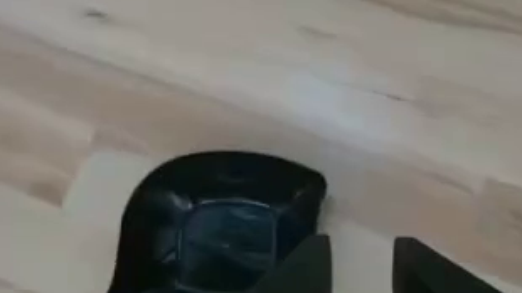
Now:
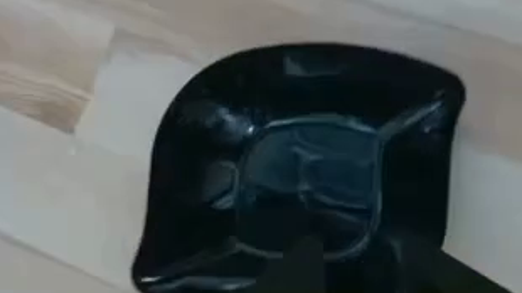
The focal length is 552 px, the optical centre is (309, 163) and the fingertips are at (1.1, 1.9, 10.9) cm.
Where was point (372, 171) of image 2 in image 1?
[270, 235]
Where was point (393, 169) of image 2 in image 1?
[282, 234]
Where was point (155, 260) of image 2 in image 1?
out of view
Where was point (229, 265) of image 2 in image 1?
out of view
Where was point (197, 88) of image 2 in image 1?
[156, 178]
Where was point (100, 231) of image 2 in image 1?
[78, 275]
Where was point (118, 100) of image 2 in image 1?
[95, 183]
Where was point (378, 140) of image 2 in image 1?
[273, 215]
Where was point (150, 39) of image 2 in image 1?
[121, 141]
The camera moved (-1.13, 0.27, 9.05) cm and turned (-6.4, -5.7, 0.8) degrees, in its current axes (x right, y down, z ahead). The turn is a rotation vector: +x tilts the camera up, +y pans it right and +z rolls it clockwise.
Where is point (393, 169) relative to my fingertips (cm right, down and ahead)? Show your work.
Match in image 1: (282, 234)
Lens distortion: small
Corrected for the turn = (282, 234) rotated by (6.4, 5.7, -0.8) degrees = (338, 172)
Shift in x = 338 - 393 = -55 px
Pixels from centre = 338 - 309 = 29 px
Depth = (focal length * move right - pixels from centre * move ahead) / shift = (552 * (-1.13) - 29 * 9.05) / (-55) = (-623.76 - 262.45) / (-55) = -886.21 / (-55) = 16.1 cm
Right of the camera = (x - centre x) * depth / focal length = (393 - 309) * 16.1 / 552 = 2.5 cm
Down from the camera = (y - centre y) * depth / focal length = (169 - 163) * 16.1 / 552 = 0.2 cm
From the fingertips = (right, down, depth) - fingertips = (2.5, 0.2, 16.1) - (1.1, 1.9, 10.9) = (1.4, -1.7, 5.2) cm
If I closed now, would that point be between the fingertips? no
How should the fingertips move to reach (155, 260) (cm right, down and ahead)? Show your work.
Match in image 1: out of view, so can't triangulate
Depth ~ 16.4 cm
Right of the camera = (x - centre x) * depth / focal length = (155 - 309) * 16.4 / 552 = -4.6 cm
Down from the camera = (y - centre y) * depth / focal length = (260 - 163) * 16.4 / 552 = 2.9 cm
From the fingertips = (right, down, depth) - fingertips = (-4.6, 2.9, 16.4) - (1.1, 1.9, 10.9) = (-5.7, 1.0, 5.5) cm
If I closed now, would that point be between the fingertips? no
